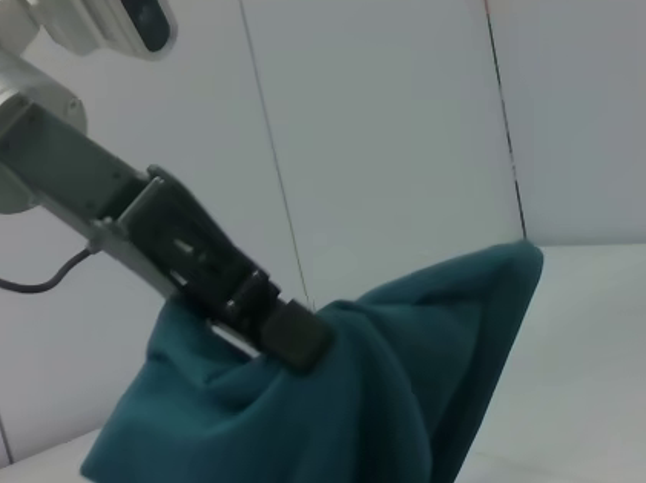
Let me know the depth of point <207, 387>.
0.40 metres
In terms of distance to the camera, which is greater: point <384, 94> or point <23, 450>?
point <384, 94>
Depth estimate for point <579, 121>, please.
1.25 metres
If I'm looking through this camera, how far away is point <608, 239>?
1.24 metres
